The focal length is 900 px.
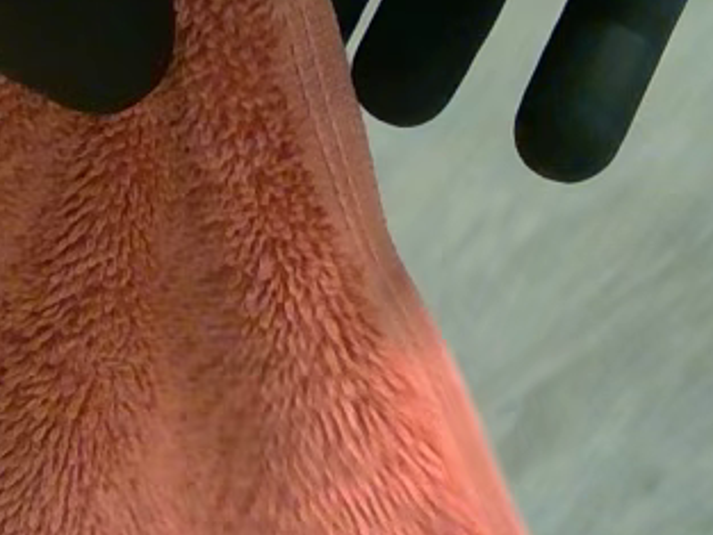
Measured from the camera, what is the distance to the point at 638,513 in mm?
618

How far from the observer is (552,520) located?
64.5cm

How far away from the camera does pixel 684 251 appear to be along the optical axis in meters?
0.621

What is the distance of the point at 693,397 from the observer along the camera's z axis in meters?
0.609

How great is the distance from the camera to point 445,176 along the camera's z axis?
0.713 m

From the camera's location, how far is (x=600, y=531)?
2.065 feet

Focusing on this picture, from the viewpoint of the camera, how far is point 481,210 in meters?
0.696

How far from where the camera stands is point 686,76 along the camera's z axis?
629 mm

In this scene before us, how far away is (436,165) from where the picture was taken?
0.719 m
